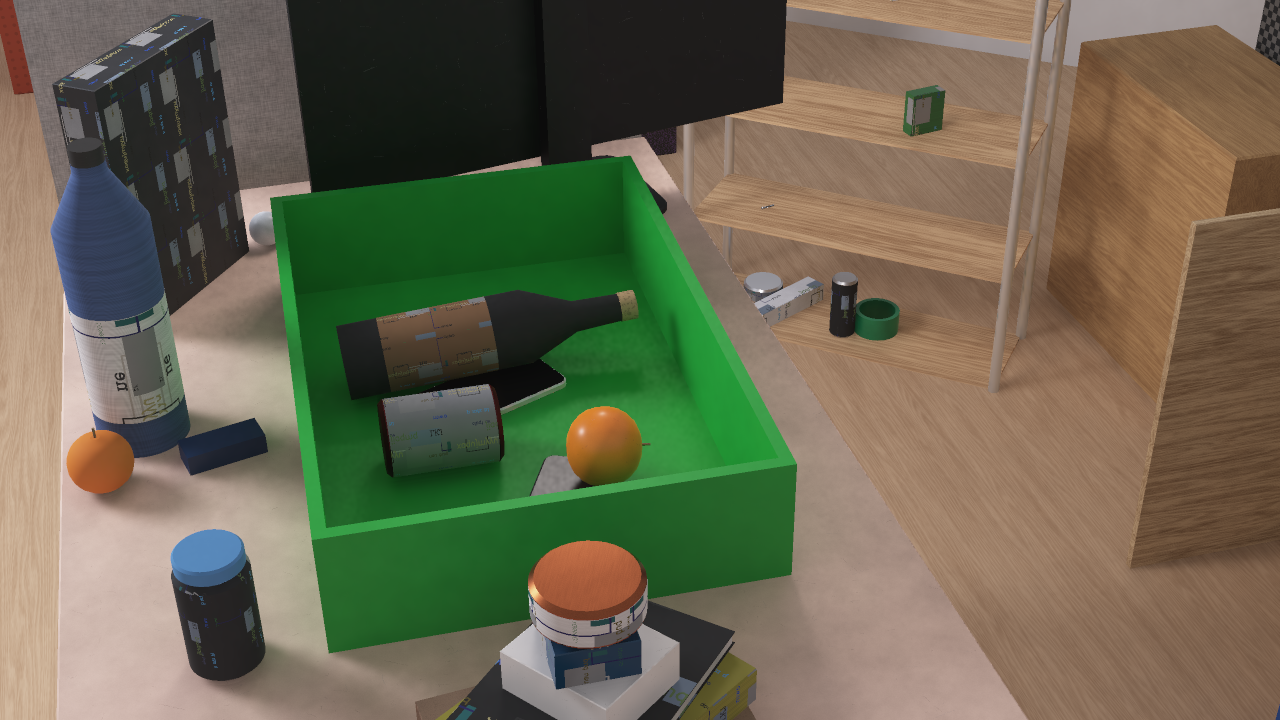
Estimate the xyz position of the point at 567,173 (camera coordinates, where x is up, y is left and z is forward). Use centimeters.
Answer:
(20.7, 8.1, 185.8)

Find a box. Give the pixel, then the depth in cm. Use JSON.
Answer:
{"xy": [166, 144], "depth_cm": 176.1}

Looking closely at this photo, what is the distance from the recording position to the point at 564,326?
1685 mm

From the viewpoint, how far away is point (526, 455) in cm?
160.0

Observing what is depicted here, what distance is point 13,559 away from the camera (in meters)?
2.929

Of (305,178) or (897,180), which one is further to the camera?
(897,180)

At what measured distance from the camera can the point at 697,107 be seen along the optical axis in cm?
205.2

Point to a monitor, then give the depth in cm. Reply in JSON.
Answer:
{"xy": [517, 79], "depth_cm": 192.1}

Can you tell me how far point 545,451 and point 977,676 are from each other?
0.476m

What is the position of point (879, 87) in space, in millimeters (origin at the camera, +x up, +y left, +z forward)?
(747, -657, 4580)

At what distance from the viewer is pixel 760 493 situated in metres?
1.396

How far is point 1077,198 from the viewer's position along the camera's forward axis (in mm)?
3462

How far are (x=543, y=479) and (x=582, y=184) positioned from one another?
17.36 inches

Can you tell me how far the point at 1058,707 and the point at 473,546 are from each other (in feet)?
4.999

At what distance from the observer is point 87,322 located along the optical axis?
5.016 feet

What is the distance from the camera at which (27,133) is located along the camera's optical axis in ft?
14.412

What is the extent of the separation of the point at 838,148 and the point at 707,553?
2967 millimetres

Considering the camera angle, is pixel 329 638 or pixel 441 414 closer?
pixel 329 638

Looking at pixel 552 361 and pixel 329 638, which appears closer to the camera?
pixel 329 638
